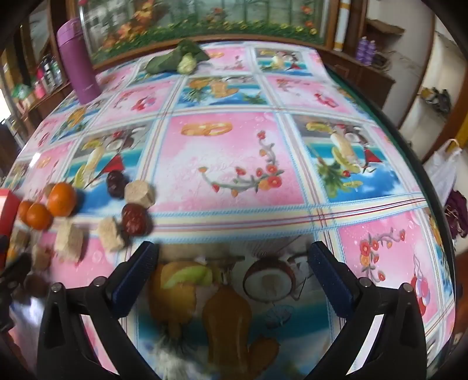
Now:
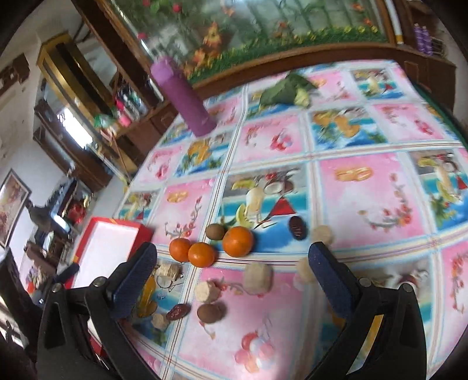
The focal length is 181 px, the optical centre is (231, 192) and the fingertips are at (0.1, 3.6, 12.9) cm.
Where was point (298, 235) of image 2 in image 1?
[112, 191]
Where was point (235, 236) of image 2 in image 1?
[56, 193]
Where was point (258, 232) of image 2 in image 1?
[86, 192]
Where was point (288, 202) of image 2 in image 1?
[122, 158]
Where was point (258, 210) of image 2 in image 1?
[93, 168]
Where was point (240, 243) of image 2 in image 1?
[59, 200]
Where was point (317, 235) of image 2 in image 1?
[130, 192]
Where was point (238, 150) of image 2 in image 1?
[105, 113]
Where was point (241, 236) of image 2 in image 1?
[62, 193]
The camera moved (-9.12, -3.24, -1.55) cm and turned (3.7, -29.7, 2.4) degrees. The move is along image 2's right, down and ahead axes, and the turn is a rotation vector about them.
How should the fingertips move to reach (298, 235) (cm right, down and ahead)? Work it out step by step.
Match in image 1: (112, 191)
Lens distortion: too large to triangulate
Depth ≈ 17.3 cm
Right of the camera ≈ 6.8 cm
Down from the camera ≈ 4.3 cm
From the fingertips = (right, down, depth) − fingertips = (6.8, 4.3, 17.3) − (0.1, 3.6, 12.9) = (6.7, 0.7, 4.4) cm
Would closing now pinch that exact spot? no
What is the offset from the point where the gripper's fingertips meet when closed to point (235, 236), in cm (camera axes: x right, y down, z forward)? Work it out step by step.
Match in image 1: (56, 193)
Lens distortion: too large to triangulate
Depth ≈ 19.0 cm
Right of the camera = (x − centre x) × depth / focal length = (235 − 231) × 19.0 / 181 = 0.4 cm
Down from the camera = (y − centre y) × depth / focal length = (236 − 192) × 19.0 / 181 = 4.6 cm
From the fingertips = (right, down, depth) − fingertips = (0.4, 4.6, 19.0) − (0.1, 3.6, 12.9) = (0.3, 1.0, 6.1) cm
Would closing now pinch that exact spot? no
